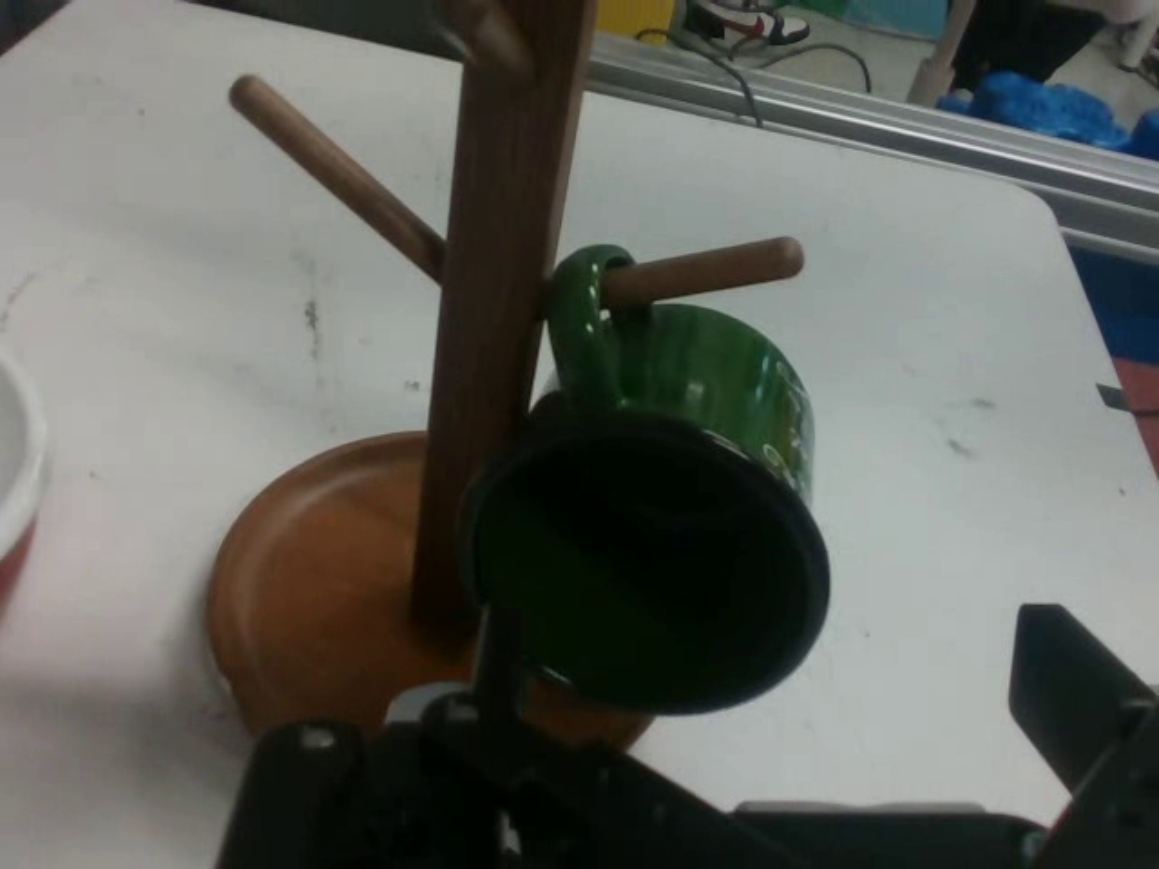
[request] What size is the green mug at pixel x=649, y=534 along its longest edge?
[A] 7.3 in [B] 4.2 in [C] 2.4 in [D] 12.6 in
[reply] [B] 4.2 in
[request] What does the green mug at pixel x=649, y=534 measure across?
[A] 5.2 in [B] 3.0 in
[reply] [B] 3.0 in
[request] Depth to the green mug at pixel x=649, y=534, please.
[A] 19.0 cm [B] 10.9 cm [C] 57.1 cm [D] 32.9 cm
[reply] [D] 32.9 cm
